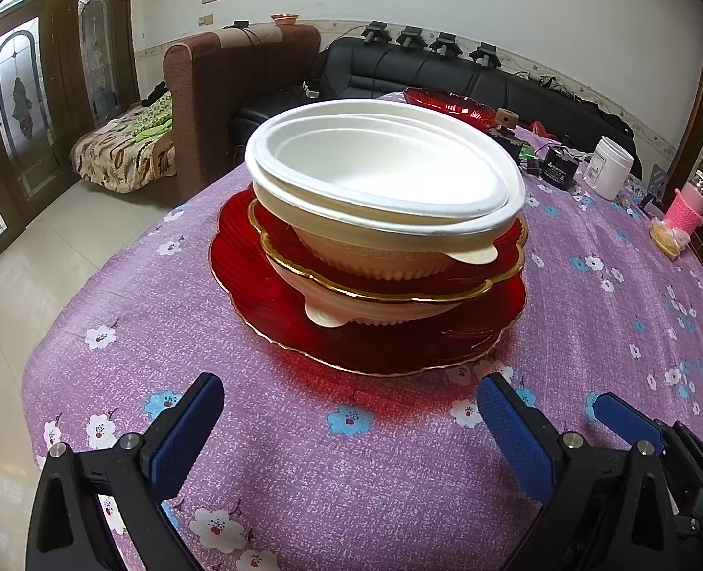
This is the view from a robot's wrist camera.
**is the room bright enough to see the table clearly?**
yes, it's well lit

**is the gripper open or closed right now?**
it's open

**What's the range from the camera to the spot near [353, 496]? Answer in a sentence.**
It's roughly 116 mm from the lens.

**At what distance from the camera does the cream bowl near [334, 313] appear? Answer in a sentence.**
It's 135 mm away.

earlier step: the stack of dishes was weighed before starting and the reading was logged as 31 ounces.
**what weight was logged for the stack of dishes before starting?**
the stack was logged at 31 ounces.

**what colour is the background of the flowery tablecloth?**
the tablecloth has a purple background.

